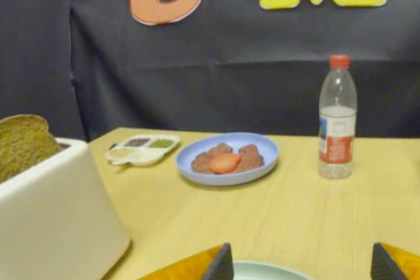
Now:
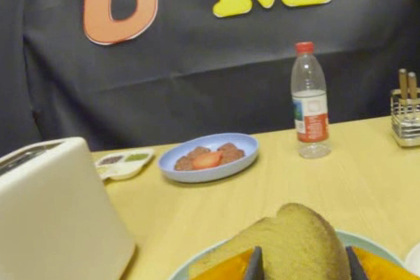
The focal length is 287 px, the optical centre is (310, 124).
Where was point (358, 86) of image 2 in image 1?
[401, 101]
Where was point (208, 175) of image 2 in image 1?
[220, 180]
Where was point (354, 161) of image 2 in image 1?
[370, 190]
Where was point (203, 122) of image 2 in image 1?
[237, 113]
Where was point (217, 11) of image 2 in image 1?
[263, 2]
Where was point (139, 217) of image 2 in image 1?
[143, 212]
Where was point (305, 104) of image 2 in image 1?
[330, 123]
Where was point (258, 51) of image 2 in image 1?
[303, 49]
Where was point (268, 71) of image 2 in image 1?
[309, 71]
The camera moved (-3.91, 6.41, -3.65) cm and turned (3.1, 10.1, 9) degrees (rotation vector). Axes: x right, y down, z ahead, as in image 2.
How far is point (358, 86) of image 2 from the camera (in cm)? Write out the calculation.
In image 1: (401, 101)
Lens distortion: too large to triangulate
Depth ≈ 87.6 cm
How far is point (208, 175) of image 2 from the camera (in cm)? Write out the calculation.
In image 1: (220, 180)
Lens distortion: too large to triangulate
Depth ≈ 45.7 cm
